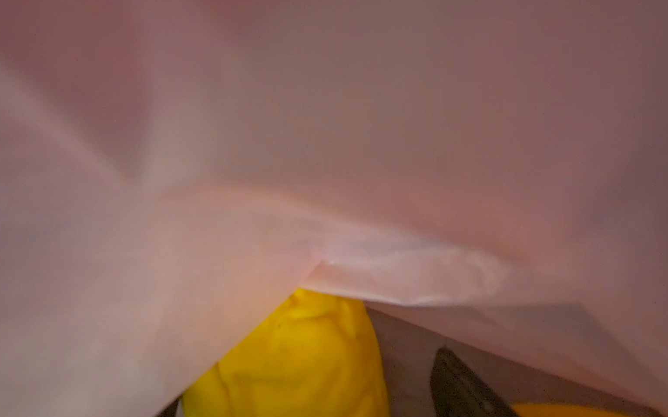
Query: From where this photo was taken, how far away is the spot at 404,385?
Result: about 4.5 inches
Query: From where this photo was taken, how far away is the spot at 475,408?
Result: about 3.1 inches
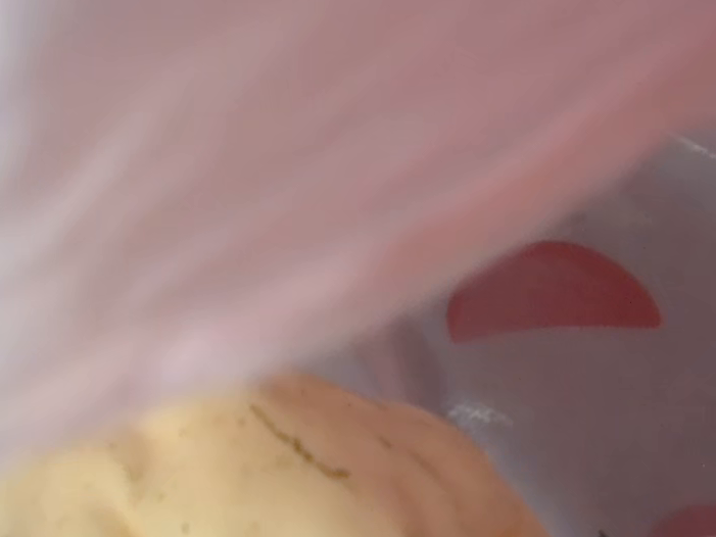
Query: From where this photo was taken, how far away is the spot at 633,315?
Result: about 8.3 inches
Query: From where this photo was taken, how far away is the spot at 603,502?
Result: about 7.7 inches
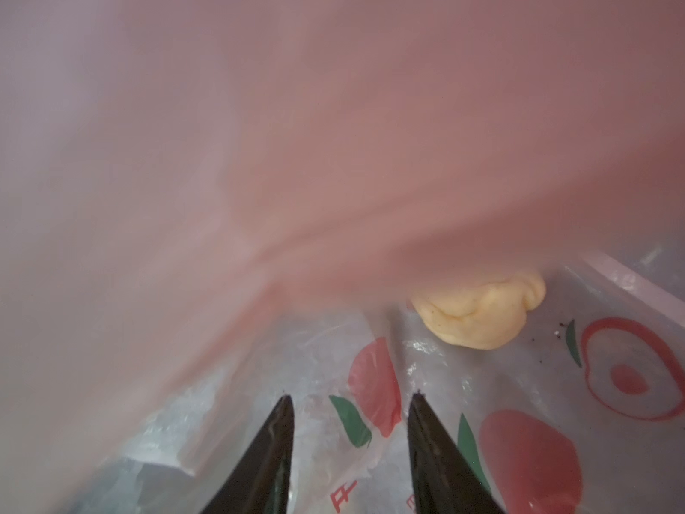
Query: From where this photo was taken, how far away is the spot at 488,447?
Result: about 6.5 inches
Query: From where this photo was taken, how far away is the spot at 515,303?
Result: about 5.7 inches
